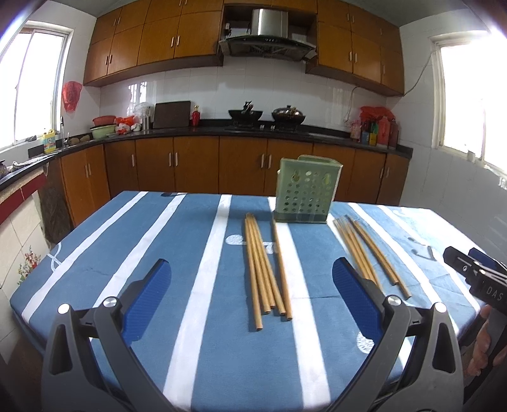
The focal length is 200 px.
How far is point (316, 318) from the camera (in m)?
0.204
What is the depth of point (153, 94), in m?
1.702
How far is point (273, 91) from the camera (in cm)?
176.3
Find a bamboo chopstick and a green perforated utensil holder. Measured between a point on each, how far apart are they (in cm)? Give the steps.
Bamboo chopstick: at (249, 228), depth: about 39.4 cm
Green perforated utensil holder: at (307, 183), depth: about 39.2 cm
Gap in the image plane: about 15.0 cm
Depth gap = 39.4 - 39.2 = 0.2 cm
Distance = sqrt(gap in the image plane^2 + depth gap^2) = sqrt(15.0^2 + 0.2^2) = 15.0 cm
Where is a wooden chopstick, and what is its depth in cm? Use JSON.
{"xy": [285, 293], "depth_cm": 24.0}
